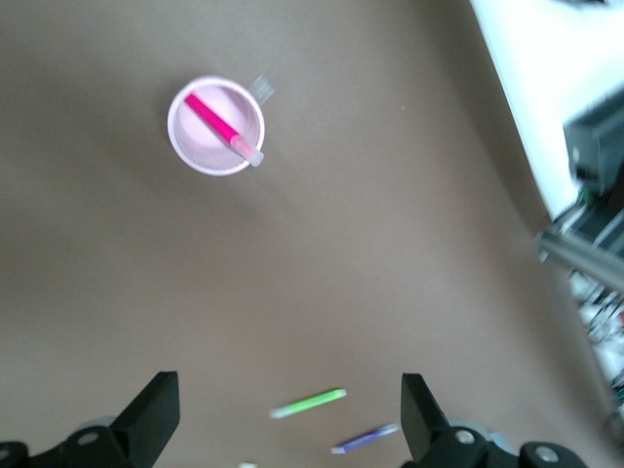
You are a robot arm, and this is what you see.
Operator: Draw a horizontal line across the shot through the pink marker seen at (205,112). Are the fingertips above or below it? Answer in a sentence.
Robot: In the shot, the fingertips are below the pink marker seen at (205,112).
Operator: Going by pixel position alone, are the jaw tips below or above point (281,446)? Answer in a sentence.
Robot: In the photo, the jaw tips are above point (281,446).
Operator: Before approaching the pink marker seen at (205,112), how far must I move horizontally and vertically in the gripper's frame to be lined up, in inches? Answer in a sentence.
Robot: To line the gripper up with the pink marker seen at (205,112) in its own frame, it should move 4.3 inches left and 7.0 inches up.
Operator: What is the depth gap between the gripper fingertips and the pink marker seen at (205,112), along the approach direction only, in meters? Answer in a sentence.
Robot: The approach depth from the fingertips to the pink marker seen at (205,112) is about 0.265 meters.
